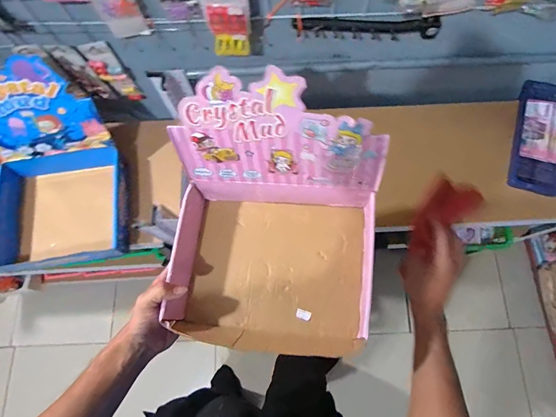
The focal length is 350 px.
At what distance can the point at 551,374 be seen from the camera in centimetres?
120.5

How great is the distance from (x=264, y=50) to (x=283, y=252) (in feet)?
1.277

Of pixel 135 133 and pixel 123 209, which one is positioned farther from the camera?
pixel 135 133

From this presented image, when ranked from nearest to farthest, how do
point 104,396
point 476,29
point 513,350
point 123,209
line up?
point 104,396
point 476,29
point 123,209
point 513,350

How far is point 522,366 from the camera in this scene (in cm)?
126.1

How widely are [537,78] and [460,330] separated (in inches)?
40.85

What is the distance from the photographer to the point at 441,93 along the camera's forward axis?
79.0 cm

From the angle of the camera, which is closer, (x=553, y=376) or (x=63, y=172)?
(x=63, y=172)

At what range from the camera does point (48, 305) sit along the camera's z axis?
1318 mm

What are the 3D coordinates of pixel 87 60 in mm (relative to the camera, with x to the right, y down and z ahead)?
(-351, -273, 663)

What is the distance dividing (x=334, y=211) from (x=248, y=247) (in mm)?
148

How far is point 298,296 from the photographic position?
0.513 metres

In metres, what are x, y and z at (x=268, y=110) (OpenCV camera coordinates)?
(-0.010, -0.114, 0.408)

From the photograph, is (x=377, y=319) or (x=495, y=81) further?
(x=377, y=319)

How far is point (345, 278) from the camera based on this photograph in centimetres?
51.9

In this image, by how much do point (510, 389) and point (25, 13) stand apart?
1771 millimetres

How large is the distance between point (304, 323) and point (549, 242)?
47.96 inches

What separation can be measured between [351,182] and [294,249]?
13.8cm

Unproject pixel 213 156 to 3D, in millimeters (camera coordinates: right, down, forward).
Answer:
(-87, -71, 480)

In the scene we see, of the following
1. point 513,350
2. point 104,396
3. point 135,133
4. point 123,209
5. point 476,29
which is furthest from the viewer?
point 513,350

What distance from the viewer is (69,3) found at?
0.551 metres

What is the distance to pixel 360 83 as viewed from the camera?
748 mm

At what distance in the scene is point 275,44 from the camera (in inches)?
25.57
